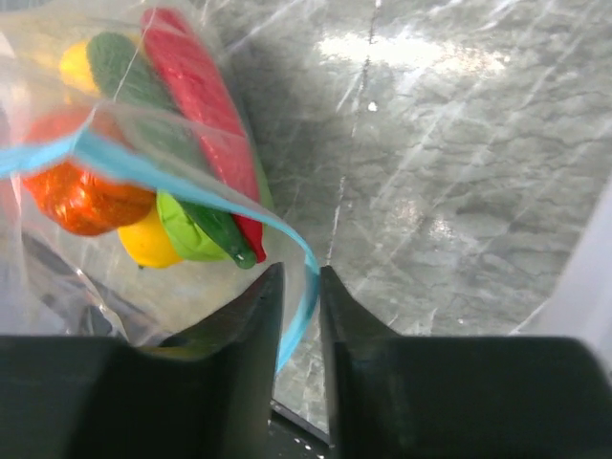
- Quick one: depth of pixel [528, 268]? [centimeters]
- About 19.5 centimeters
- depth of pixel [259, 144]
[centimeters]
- About 26.9 centimeters
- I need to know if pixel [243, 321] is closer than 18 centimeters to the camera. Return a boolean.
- True
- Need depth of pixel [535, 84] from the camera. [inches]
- About 6.9 inches
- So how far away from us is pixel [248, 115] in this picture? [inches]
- About 10.5 inches
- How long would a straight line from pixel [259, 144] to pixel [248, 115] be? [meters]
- About 0.022 meters
